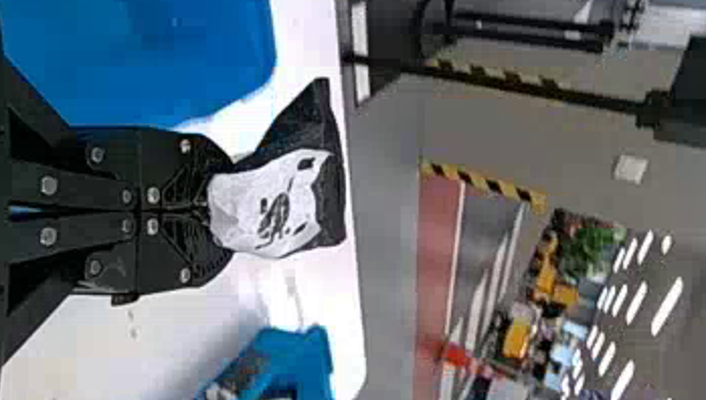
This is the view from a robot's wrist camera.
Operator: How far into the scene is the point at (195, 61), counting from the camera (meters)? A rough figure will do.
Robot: 0.33 meters
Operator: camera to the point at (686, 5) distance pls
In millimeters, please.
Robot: 9291 millimeters
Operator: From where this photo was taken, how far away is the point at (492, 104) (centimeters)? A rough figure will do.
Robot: 235 centimeters
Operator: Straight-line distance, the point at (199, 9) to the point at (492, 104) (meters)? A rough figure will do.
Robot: 2.24 meters
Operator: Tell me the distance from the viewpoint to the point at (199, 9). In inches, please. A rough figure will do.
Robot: 13 inches
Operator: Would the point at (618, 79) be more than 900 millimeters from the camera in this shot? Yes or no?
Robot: Yes
